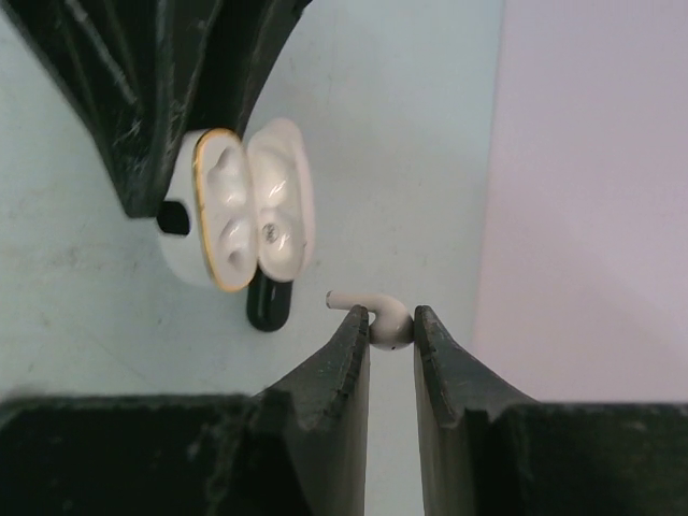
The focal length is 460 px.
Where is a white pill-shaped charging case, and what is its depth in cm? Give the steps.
Location: (242, 187)
Endpoints: (223, 129), (246, 285)
Size in the image = √((246 - 223)² + (285 - 129)²) = 158 px
Physical size ≈ 5.2 cm
Depth = focal length · physical size / size in the image = 460 · 5.2 / 158 = 15.1 cm
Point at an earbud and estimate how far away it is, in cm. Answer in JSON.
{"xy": [393, 323], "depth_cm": 14.1}
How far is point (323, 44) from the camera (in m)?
0.435
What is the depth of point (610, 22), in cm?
68.5
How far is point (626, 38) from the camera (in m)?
0.670
